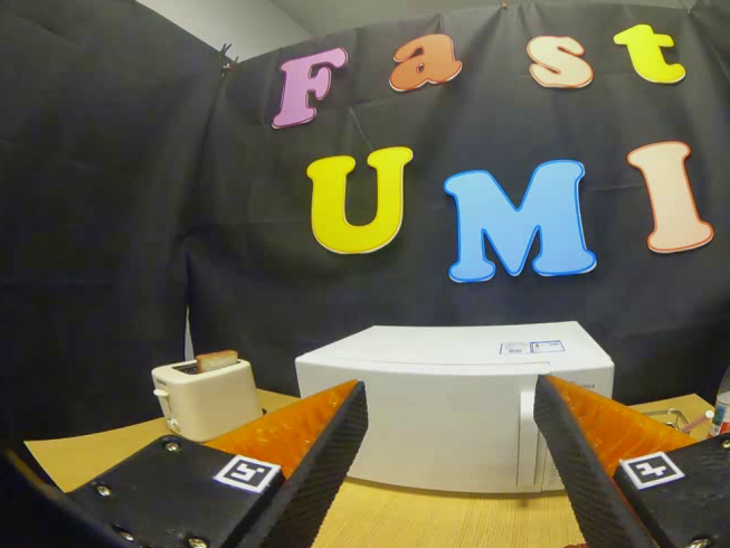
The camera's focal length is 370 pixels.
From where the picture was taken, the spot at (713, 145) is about 512 millimetres away.
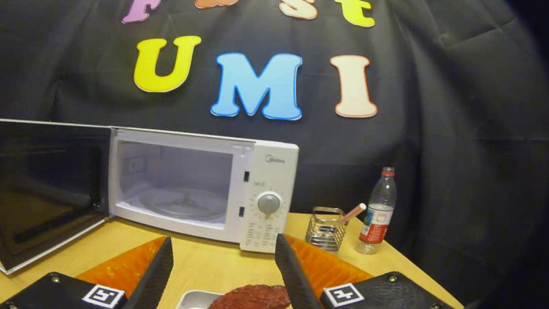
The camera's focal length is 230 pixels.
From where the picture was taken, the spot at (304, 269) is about 103 millimetres away.
